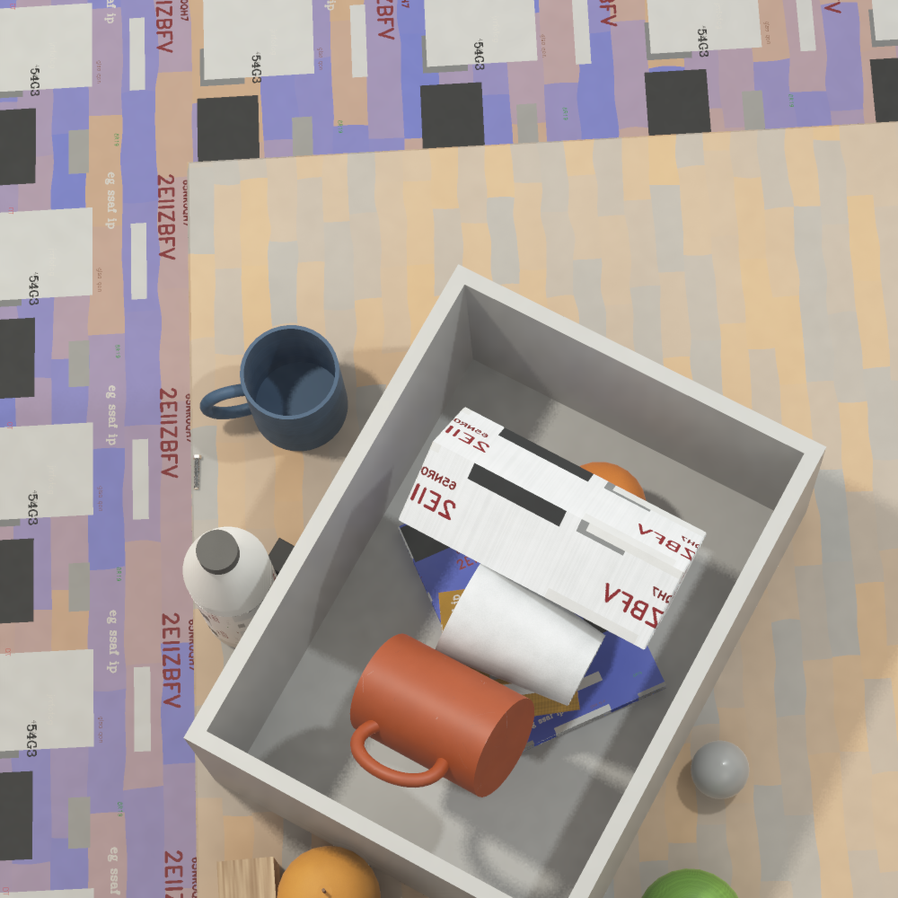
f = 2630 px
### Who is nearer to the camera, the mug at column 437, row 718 or the point at column 191, row 604?
The mug at column 437, row 718

### So how far away from us is the box at column 551, row 526 in this picture?
1.83 m

### What's the distance to the ball at column 719, row 770 from the camera position?
1.94 m

### distance camera the bottle at column 228, row 579
1.89 m

### Find the distance between the point at column 557, row 811 and the camera.
1.98 m

### How far is the point at column 619, row 756 from me, looking through this camera?
1.99 m

### Tell me how far into the scene the point at column 327, row 418 sits, measured from the camera.
2.03 m

### What's the depth to the point at column 428, row 235?
2.12 m

